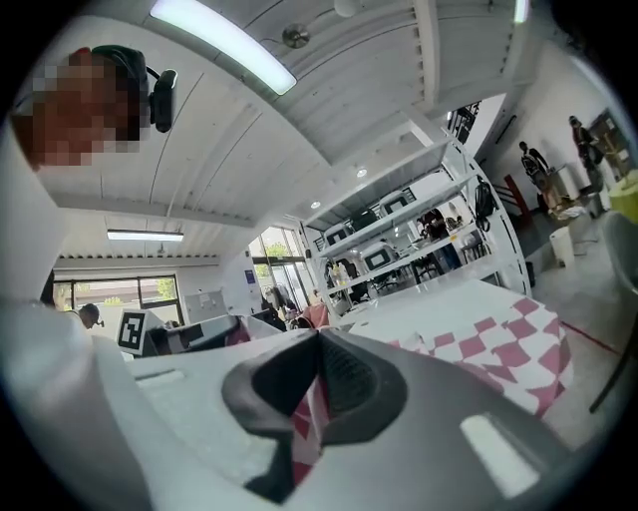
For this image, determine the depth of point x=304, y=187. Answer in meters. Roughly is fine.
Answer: 2.41 m
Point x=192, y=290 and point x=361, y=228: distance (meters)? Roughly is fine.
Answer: 3.98 m
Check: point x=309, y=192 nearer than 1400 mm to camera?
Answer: no
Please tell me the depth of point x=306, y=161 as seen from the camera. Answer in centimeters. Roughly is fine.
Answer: 210 cm
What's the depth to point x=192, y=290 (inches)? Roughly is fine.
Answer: 118 in
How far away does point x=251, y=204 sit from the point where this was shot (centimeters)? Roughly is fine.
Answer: 255 cm
